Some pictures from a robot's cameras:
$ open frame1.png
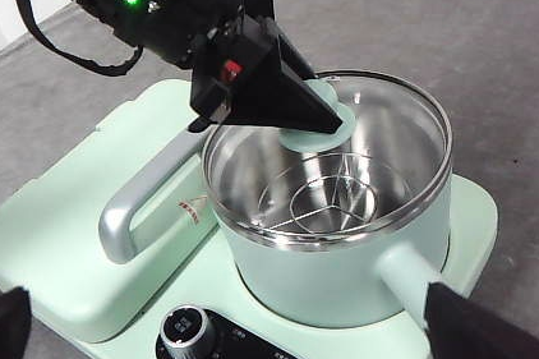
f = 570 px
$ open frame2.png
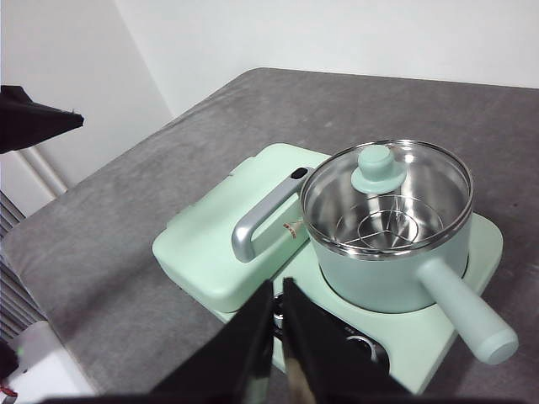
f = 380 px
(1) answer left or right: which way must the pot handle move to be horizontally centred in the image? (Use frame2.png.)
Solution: Left
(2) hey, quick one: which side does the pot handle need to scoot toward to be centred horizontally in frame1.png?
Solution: Left
